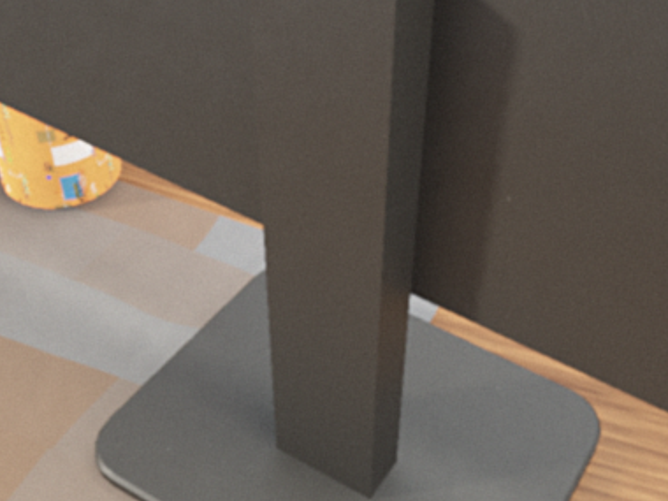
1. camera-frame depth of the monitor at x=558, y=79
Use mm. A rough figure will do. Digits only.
298
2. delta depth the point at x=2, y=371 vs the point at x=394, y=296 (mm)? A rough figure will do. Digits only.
156
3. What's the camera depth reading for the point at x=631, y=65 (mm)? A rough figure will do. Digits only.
280
